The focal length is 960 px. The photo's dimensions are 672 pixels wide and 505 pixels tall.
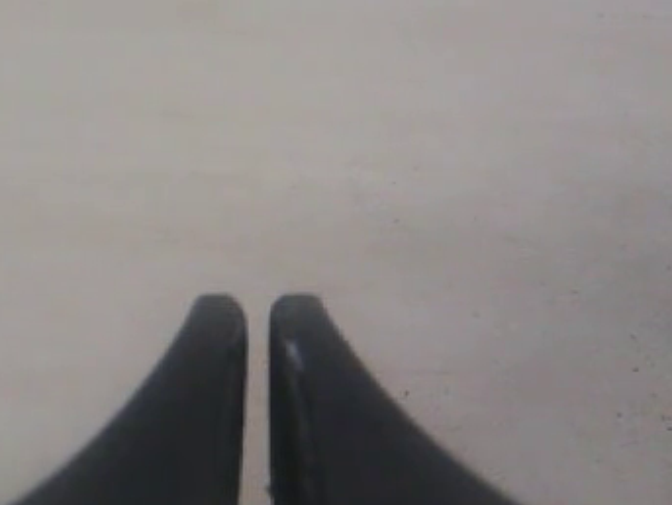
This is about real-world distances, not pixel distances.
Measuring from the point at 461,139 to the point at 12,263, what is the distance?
0.230 m

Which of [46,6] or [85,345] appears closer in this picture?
[85,345]

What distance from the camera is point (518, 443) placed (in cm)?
34.8

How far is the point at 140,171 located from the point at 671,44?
0.333 metres

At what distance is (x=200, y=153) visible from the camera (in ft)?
1.552

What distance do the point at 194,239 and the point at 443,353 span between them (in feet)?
0.393

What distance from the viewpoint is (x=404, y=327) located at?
38.8 centimetres

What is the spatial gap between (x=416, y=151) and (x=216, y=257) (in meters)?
0.127

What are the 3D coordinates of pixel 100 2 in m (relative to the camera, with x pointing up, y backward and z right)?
(0.159, -0.597, -0.150)

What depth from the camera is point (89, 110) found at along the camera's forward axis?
499 millimetres

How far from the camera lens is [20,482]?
0.321 m

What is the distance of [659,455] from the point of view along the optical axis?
13.74 inches

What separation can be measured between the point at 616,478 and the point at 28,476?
0.194 meters

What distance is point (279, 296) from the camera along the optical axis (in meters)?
0.398

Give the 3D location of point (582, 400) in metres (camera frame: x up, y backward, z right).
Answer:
(-0.052, -0.366, 0.088)

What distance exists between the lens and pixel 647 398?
1.208 ft

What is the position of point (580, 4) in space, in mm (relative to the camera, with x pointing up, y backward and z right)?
(161, -626, 158)

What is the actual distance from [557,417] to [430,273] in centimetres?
8.4

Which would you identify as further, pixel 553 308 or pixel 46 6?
pixel 46 6

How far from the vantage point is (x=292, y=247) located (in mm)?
422

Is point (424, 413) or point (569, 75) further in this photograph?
point (569, 75)
